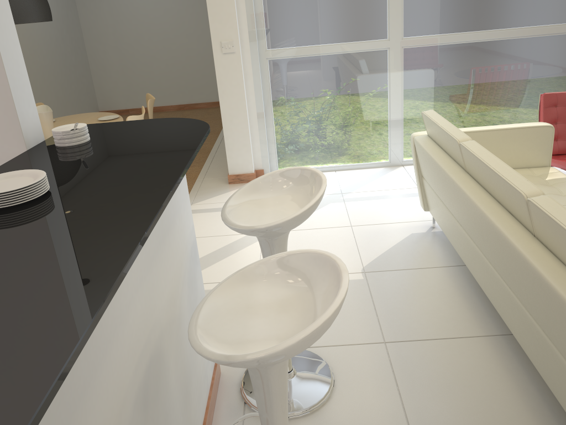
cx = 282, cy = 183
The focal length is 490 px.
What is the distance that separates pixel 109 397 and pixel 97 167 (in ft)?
2.68

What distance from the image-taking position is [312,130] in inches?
195

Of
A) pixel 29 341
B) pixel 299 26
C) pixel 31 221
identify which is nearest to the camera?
pixel 29 341

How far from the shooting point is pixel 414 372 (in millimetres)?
2318

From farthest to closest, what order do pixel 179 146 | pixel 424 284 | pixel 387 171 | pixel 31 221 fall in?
pixel 387 171 > pixel 424 284 > pixel 179 146 > pixel 31 221

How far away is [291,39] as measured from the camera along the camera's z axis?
15.3ft

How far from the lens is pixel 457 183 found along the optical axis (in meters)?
2.54

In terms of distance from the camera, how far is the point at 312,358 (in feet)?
7.89

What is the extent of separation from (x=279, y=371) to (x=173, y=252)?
2.09ft

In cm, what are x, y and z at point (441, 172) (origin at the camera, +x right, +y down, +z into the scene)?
(91, -6, 282)

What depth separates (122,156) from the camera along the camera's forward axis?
1789 mm

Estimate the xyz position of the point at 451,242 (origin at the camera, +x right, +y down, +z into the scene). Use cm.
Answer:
(106, 37, 310)

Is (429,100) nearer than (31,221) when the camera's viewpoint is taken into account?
No

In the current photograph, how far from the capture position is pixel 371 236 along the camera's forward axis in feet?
12.0

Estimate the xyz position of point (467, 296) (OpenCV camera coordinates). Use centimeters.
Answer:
(107, 66, 284)

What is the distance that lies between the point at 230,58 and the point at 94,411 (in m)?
3.89

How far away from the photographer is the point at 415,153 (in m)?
3.45

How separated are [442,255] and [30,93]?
8.61ft

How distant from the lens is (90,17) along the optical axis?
844cm

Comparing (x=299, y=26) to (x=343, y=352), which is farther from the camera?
(x=299, y=26)

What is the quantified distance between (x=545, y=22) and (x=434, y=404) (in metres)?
3.92

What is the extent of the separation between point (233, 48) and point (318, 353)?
118 inches
